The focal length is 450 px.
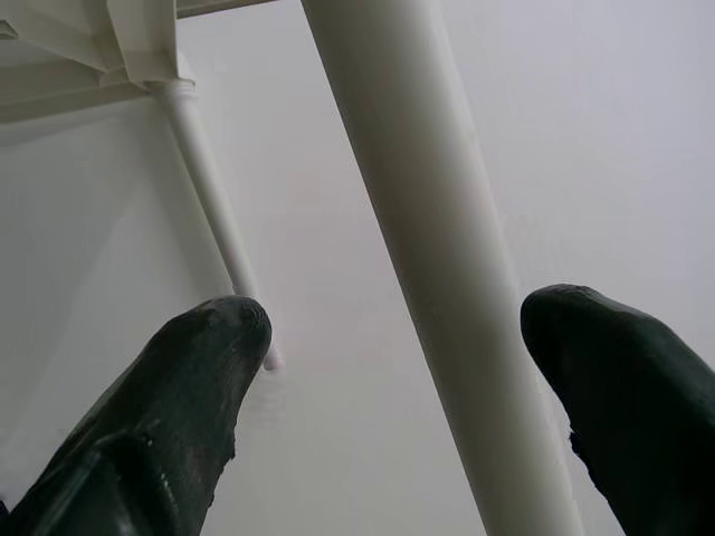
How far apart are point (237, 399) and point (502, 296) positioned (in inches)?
2.30

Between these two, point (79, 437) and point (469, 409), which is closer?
point (79, 437)

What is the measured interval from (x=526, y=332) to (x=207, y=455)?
0.063 meters

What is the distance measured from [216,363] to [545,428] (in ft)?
0.242

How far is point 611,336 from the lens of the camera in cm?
7.3

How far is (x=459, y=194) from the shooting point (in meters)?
0.094

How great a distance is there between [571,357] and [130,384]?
7.4 cm

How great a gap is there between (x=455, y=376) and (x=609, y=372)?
0.037 metres

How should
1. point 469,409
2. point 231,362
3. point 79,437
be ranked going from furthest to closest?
point 469,409 > point 231,362 > point 79,437

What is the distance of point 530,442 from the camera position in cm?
10.3

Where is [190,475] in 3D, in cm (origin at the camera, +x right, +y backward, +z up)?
(-2.4, -6.4, -3.1)

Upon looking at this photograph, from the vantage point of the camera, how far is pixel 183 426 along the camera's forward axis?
0.064m

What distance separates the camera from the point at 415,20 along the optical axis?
0.085 meters

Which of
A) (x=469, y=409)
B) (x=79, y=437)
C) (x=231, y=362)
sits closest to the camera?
(x=79, y=437)

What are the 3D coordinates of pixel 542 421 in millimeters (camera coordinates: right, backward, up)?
(41, -102, -36)

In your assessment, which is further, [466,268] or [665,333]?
[466,268]

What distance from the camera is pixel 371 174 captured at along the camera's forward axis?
0.094m

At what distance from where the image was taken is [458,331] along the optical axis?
0.324ft

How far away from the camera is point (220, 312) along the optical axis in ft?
0.276

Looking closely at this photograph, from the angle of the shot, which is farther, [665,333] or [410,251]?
[410,251]

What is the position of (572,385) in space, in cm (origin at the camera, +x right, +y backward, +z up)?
(3.9, -8.2, -2.3)

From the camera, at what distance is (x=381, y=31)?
0.085 m
